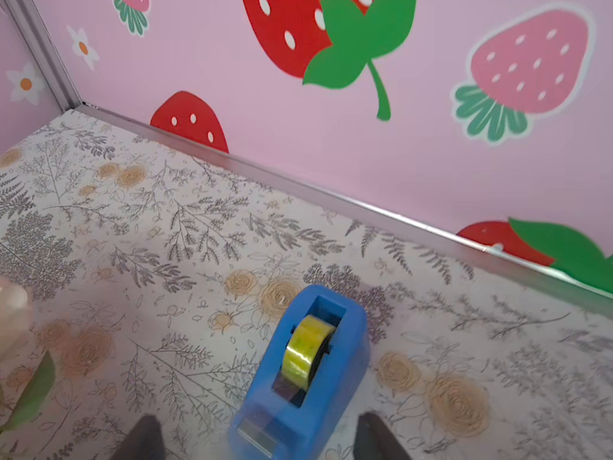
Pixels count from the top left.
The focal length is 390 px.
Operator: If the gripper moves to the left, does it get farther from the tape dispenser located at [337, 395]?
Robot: yes
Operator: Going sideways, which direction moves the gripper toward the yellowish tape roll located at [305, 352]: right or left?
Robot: right
